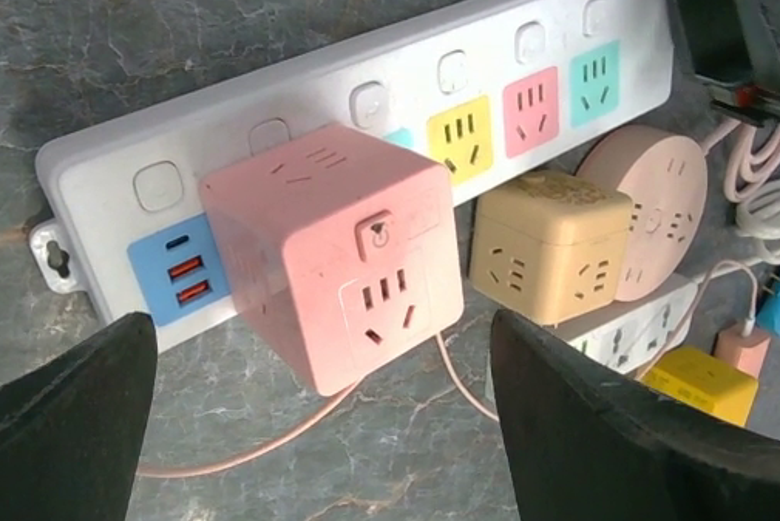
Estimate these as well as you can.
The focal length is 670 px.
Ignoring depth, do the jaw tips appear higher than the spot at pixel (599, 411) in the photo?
yes
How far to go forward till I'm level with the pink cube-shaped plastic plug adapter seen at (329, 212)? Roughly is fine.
4 centimeters
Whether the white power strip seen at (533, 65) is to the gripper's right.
yes
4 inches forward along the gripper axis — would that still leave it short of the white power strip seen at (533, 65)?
yes
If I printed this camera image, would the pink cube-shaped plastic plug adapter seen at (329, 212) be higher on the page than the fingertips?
yes
